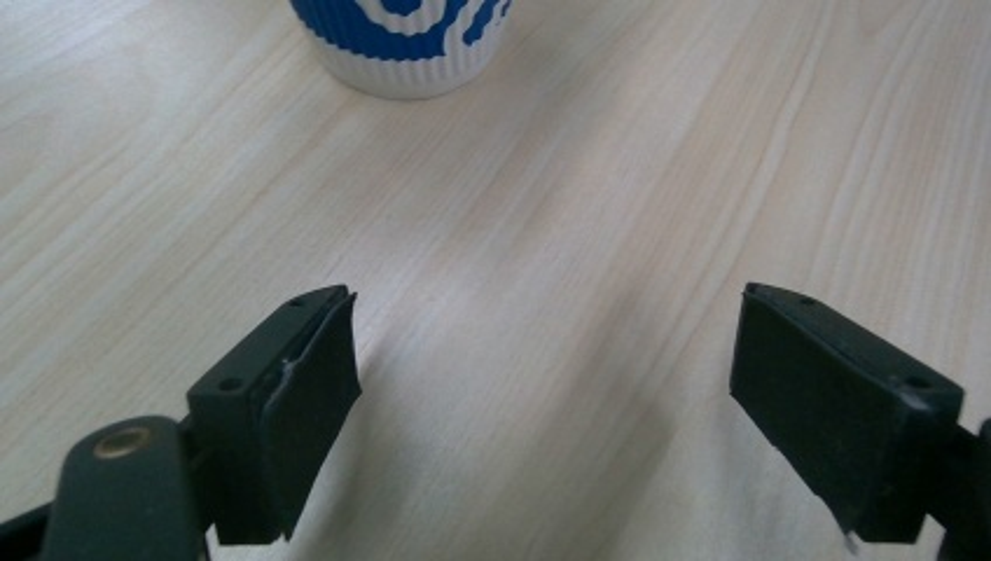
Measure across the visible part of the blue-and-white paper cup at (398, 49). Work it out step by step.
Real size ≈ 4.8 cm
Opposite edges: (319, 49), (496, 49)
Apparent size = 496 − 319 = 177 px
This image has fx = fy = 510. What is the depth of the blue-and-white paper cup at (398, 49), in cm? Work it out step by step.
Distance from the camera = focal length × real size ÷ apparent size = 510 × 4.8 ÷ 177 = 13.8 cm
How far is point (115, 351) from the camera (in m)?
0.109
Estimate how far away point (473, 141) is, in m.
0.139
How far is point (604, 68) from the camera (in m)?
0.154
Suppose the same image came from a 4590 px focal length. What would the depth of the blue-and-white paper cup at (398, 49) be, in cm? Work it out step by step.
Distance from the camera = focal length × real size ÷ apparent size = 4590 × 4.8 ÷ 177 = 124.5 cm
